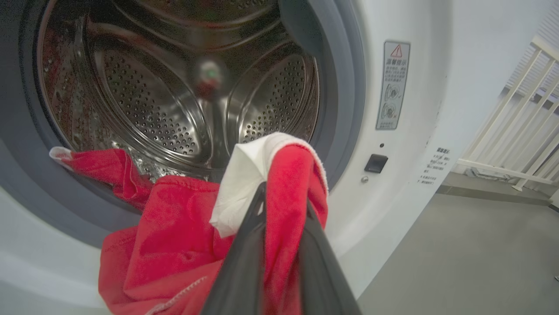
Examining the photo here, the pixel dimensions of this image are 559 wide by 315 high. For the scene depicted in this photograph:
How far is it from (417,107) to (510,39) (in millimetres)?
81

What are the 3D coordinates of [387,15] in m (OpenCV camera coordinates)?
(0.082, -0.116, 0.158)

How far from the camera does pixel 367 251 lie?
0.277m

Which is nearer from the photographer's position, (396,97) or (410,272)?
(396,97)

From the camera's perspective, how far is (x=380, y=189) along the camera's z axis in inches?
9.68

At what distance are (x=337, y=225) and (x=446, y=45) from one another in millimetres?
213

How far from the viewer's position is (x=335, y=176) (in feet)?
0.790

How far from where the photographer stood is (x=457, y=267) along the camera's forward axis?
90.8 centimetres

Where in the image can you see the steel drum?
(166, 100)

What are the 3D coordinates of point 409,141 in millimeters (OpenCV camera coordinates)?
(133, -27, 216)

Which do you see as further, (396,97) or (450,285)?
(450,285)

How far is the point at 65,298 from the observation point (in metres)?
0.266

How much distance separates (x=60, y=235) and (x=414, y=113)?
14.89 inches

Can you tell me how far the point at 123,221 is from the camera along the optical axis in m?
0.244

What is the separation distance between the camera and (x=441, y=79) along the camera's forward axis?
174mm

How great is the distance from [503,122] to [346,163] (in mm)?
1727

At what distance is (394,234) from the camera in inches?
10.38

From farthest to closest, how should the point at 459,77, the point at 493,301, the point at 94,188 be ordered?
the point at 493,301 > the point at 94,188 > the point at 459,77
